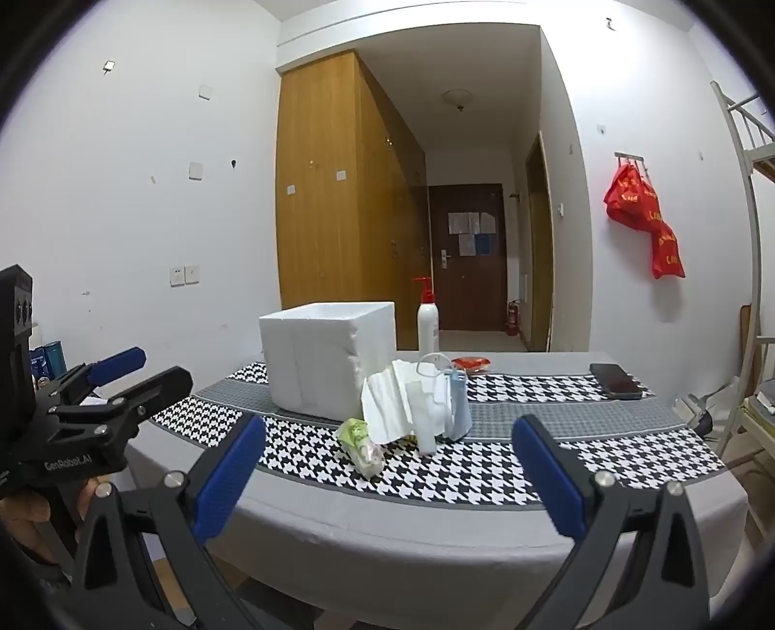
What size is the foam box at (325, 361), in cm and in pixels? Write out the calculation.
Actual span ≈ 22.3 cm
Edges: (267, 365), (395, 358)
Apparent span = sqrt((395 - 267)^2 + (365 - 358)^2) = 128 px
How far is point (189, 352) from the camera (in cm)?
117.6
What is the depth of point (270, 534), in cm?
23.1
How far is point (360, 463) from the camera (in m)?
0.300
